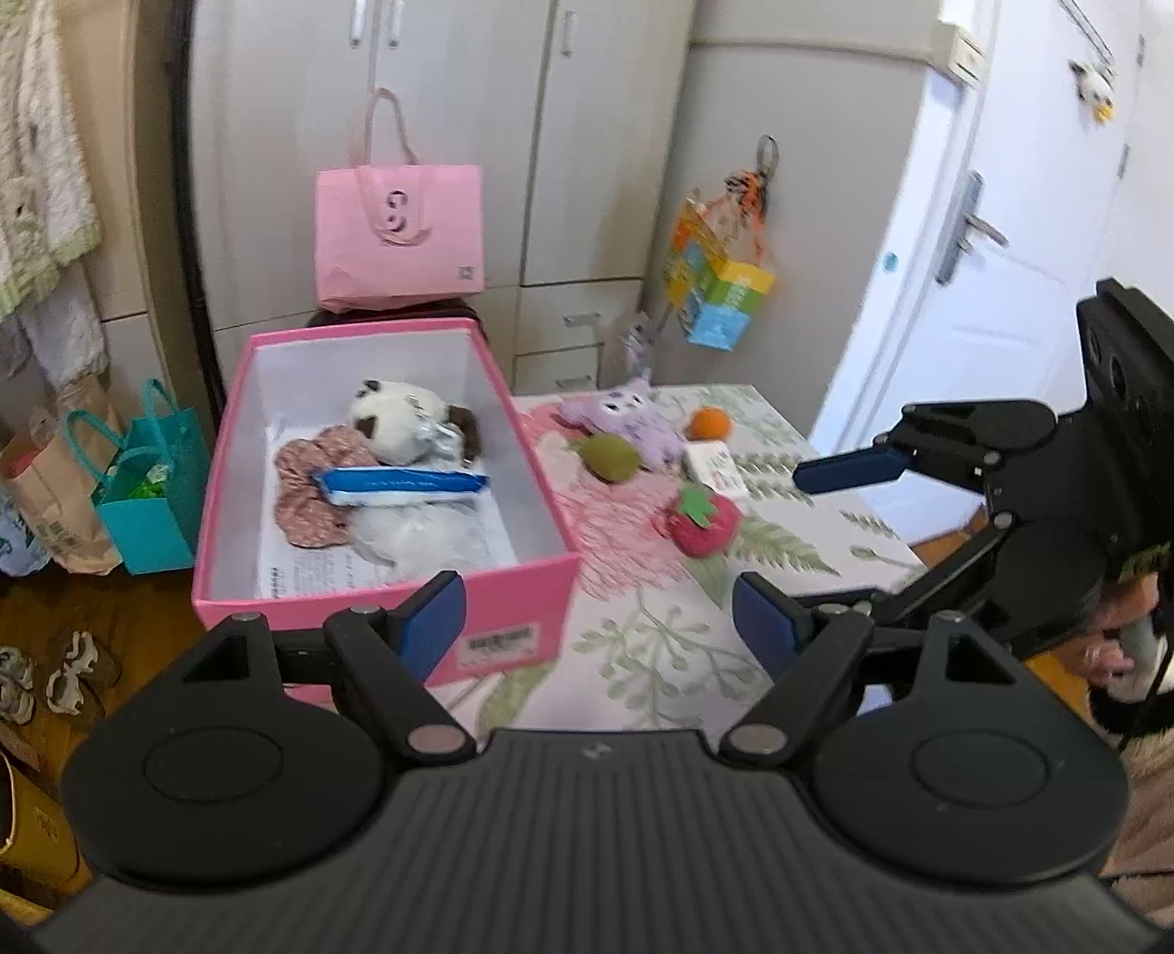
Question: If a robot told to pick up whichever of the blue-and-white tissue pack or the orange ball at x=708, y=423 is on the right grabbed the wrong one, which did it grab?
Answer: the blue-and-white tissue pack

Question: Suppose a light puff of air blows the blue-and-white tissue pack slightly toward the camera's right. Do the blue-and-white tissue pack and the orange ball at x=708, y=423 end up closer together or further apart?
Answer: closer together

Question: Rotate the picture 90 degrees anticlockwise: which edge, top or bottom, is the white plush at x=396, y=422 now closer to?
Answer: bottom

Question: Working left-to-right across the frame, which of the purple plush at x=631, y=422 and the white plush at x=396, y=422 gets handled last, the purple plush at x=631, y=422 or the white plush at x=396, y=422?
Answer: the purple plush

